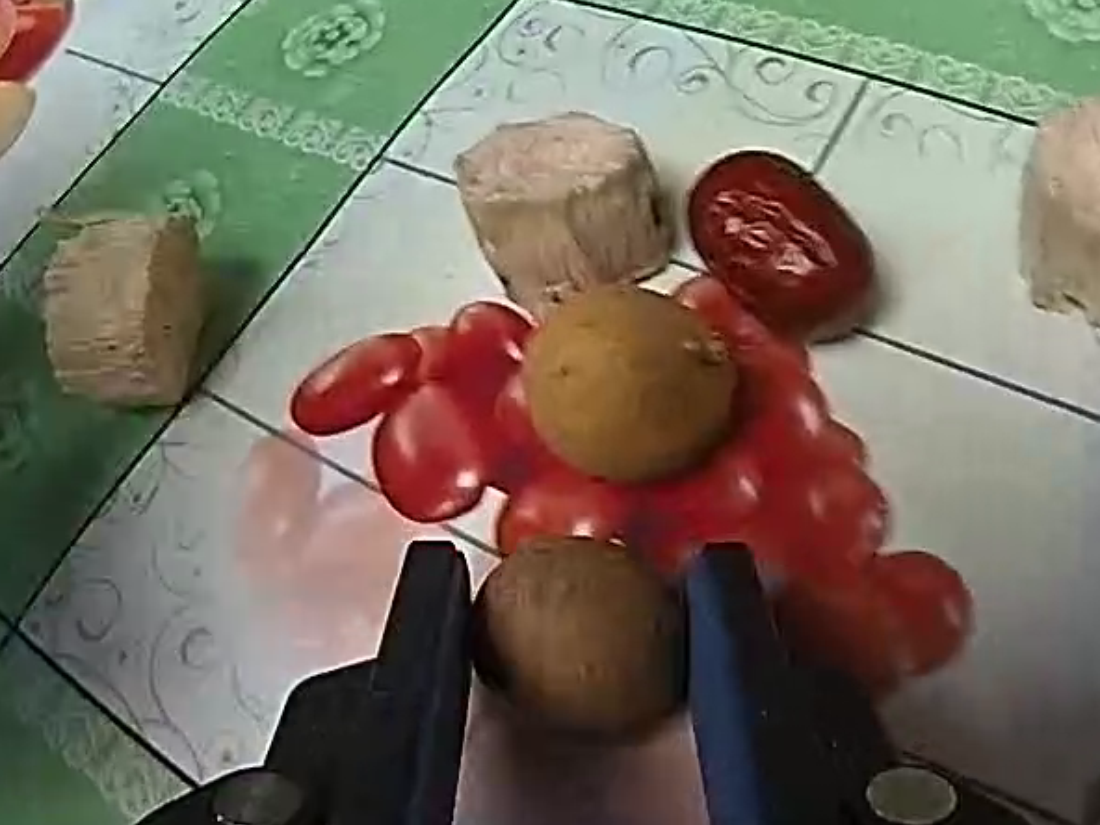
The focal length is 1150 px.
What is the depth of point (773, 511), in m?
0.137
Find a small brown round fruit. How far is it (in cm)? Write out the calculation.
Position in the image: (582, 636)
Endpoints: (579, 539), (579, 733)
Apparent size = 733 − 539 = 194 px
Actual size ≈ 2.0 cm
Distance = focal length × actual size ÷ apparent size = 1150 × 2.0 ÷ 194 = 11.9 cm
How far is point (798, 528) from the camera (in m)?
0.135
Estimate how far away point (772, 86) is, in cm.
18.1
